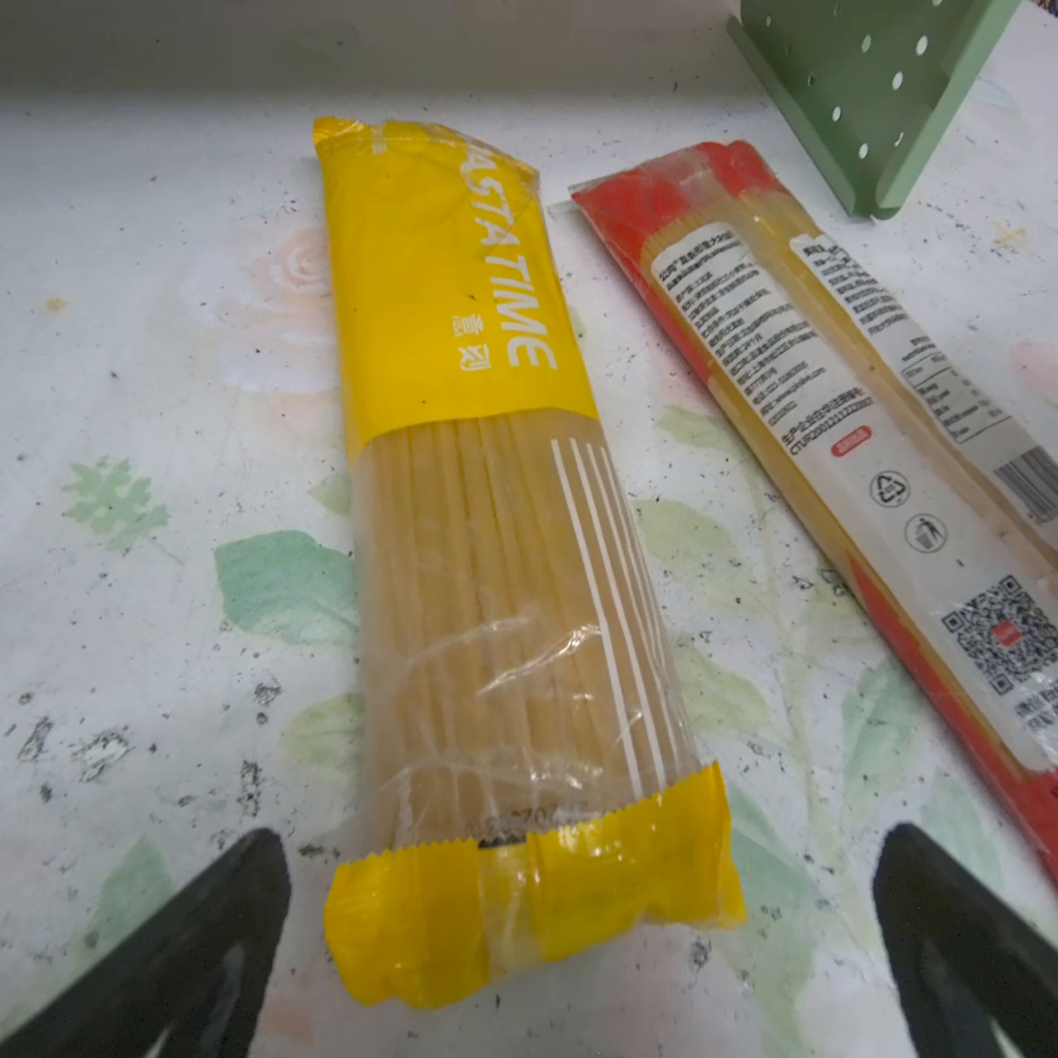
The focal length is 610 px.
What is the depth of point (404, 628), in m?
0.145
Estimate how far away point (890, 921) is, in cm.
10.7
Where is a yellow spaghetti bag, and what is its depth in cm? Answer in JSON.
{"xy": [544, 797], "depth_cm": 12.5}
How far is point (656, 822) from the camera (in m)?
0.128
